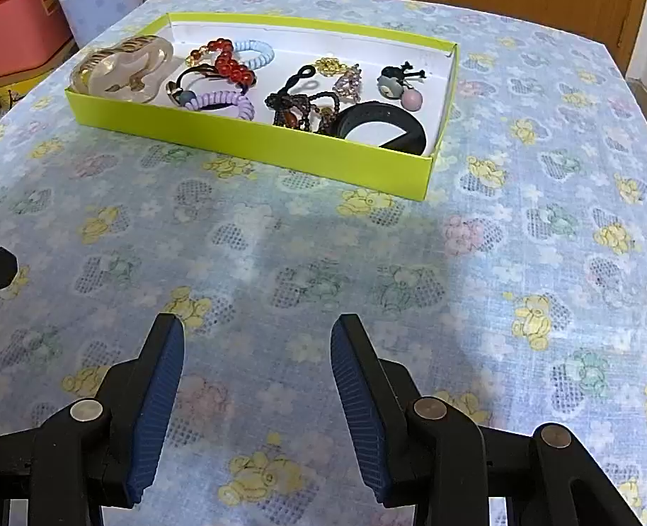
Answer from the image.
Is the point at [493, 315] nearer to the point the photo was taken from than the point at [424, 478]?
No
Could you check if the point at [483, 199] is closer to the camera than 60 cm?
Yes
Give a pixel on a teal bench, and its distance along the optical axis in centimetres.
This image doesn't seem to have a teal bench in it.
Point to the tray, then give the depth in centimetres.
[258, 153], 25.9 cm
